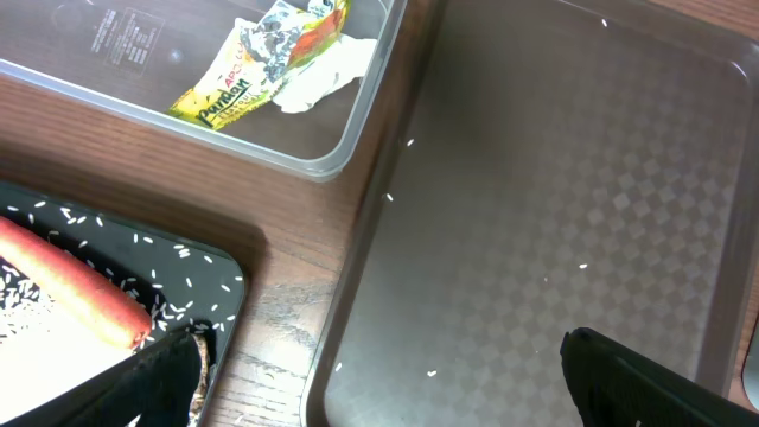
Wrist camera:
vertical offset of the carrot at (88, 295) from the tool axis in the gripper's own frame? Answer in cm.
The gripper's vertical error to the carrot at (88, 295), expressed in its own frame, is 8.3 cm down.
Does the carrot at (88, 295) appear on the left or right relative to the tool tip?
I'm going with left.
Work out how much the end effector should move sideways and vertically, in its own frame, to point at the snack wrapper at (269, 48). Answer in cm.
The gripper should go 7.5 cm left and 5.9 cm up.
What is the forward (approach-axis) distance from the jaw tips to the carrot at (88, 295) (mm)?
125 mm ahead.
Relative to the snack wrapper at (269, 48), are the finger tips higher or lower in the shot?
In the shot, the finger tips appear lower than the snack wrapper at (269, 48).
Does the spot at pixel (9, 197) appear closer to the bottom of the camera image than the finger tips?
No.
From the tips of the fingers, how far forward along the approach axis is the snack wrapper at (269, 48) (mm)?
The snack wrapper at (269, 48): 208 mm.
